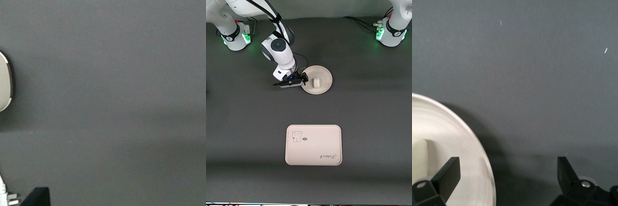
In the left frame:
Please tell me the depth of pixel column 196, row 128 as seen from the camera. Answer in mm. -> ~611 millimetres
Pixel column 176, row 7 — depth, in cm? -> ~55.2 centimetres
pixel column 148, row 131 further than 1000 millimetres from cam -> Nope
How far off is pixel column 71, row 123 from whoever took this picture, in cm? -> ~64.4 centimetres
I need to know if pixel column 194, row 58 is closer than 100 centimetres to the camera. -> Yep
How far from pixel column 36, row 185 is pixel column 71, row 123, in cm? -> ~16.9 centimetres
